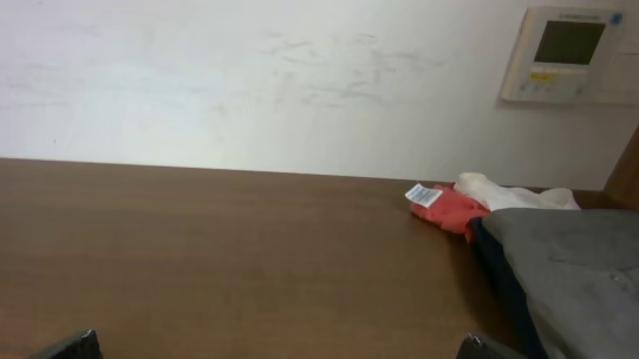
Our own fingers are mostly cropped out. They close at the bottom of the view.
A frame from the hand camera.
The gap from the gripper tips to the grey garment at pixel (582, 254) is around 399 mm.
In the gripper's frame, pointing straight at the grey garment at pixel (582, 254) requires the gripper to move down.
